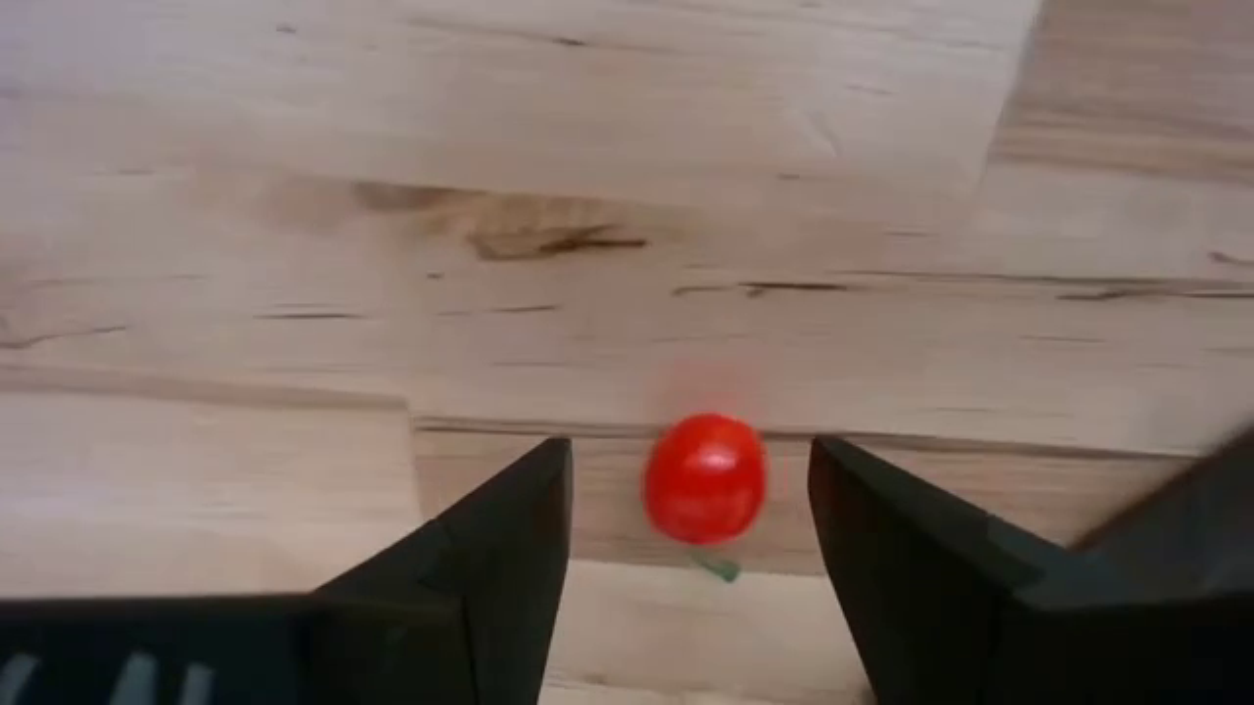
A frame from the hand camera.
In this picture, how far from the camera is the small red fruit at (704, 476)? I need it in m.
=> The small red fruit at (704, 476) sits about 0.119 m away.
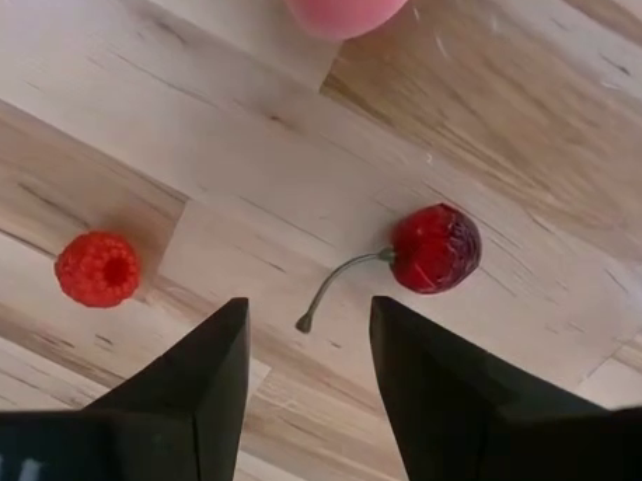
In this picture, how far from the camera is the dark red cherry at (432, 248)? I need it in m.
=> The dark red cherry at (432, 248) sits about 0.118 m away.
